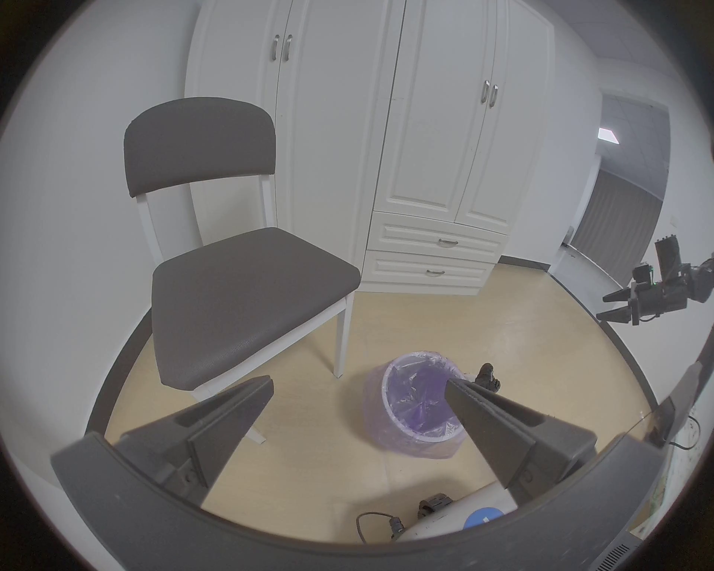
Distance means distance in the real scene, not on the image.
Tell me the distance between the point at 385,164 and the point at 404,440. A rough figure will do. 85 cm
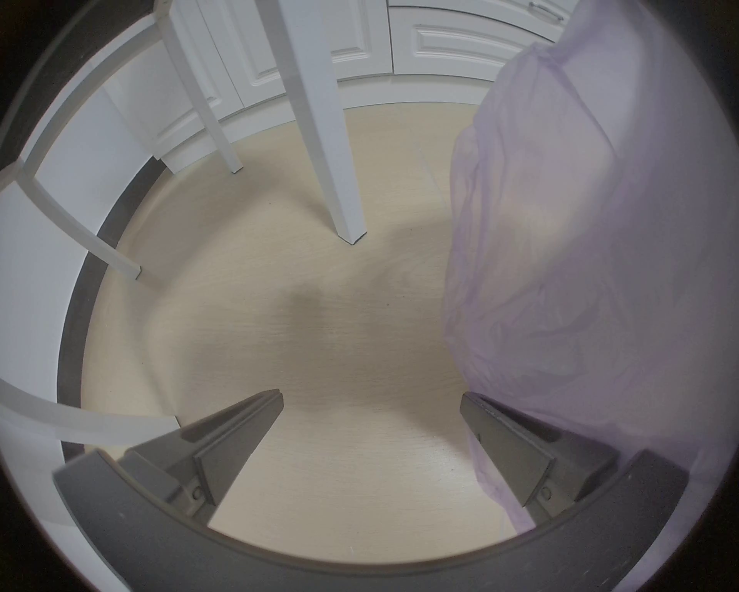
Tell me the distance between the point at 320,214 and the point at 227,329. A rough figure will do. 19 cm
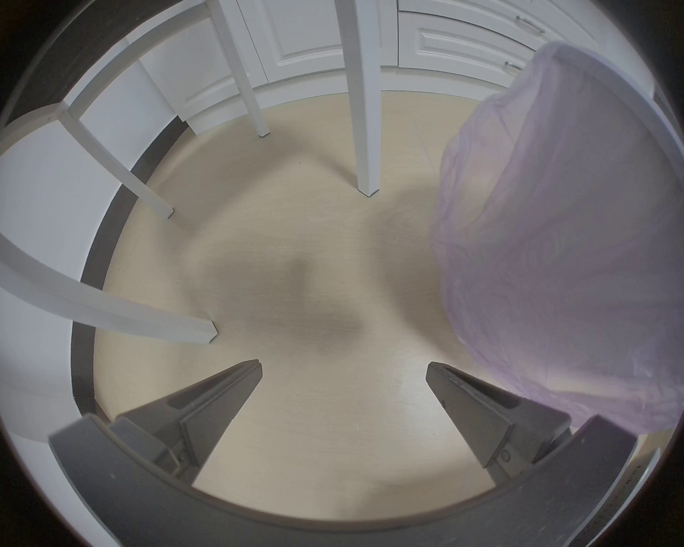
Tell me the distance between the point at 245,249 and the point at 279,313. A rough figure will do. 13 cm
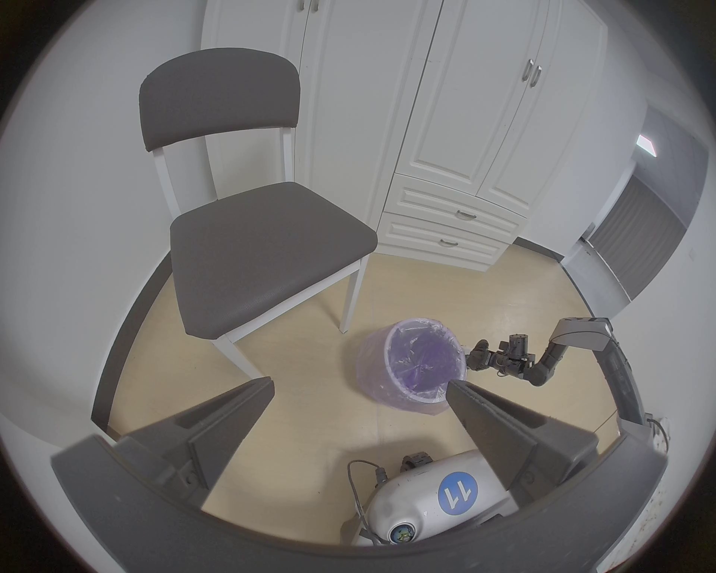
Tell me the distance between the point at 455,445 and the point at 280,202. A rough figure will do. 92 cm
